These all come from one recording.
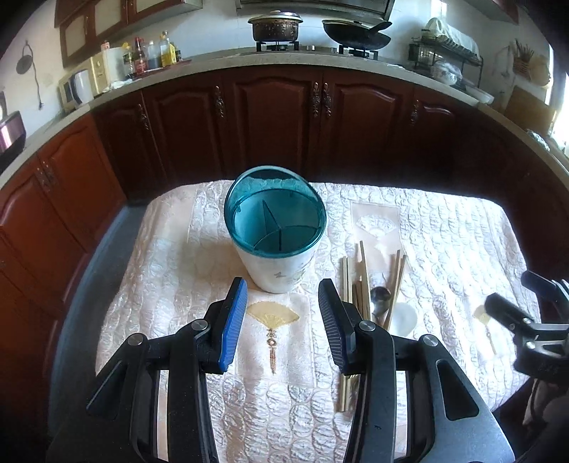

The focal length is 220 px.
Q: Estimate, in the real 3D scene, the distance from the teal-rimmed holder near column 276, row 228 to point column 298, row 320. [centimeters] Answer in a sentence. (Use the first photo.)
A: A string stretched from the teal-rimmed holder near column 276, row 228 to point column 298, row 320 would measure 13.3 cm.
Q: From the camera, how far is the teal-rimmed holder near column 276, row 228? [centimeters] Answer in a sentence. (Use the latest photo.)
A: The teal-rimmed holder near column 276, row 228 lies at roughly 30.2 cm from the camera.
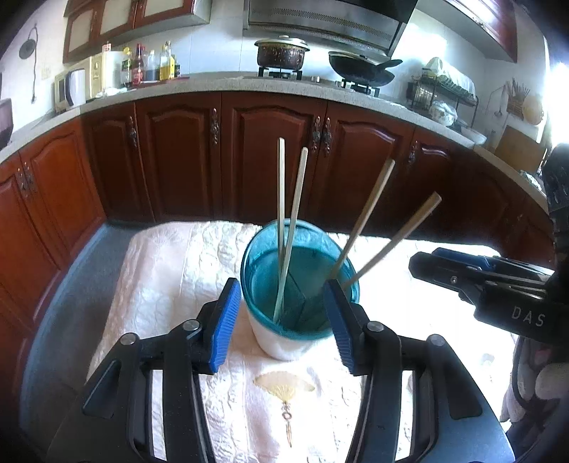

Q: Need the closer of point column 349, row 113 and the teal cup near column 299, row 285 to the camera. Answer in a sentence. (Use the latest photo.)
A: Measured from the camera, the closer of point column 349, row 113 and the teal cup near column 299, row 285 is the teal cup near column 299, row 285.
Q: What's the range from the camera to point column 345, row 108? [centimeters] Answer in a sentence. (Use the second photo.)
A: Seen from the camera, point column 345, row 108 lies at a depth of 70.5 cm.
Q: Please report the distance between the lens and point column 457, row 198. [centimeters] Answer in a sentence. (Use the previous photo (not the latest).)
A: Looking through the camera, point column 457, row 198 is about 38.1 cm away.
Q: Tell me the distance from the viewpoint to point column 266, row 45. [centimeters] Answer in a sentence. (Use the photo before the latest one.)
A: Point column 266, row 45 sits 77.2 cm from the camera.
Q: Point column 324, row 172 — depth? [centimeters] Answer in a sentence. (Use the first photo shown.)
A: Relative to the camera, point column 324, row 172 sits at a depth of 102.4 cm.
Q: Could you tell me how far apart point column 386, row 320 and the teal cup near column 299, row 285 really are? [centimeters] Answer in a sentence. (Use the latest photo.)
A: The distance separating point column 386, row 320 and the teal cup near column 299, row 285 is roughly 17.3 cm.
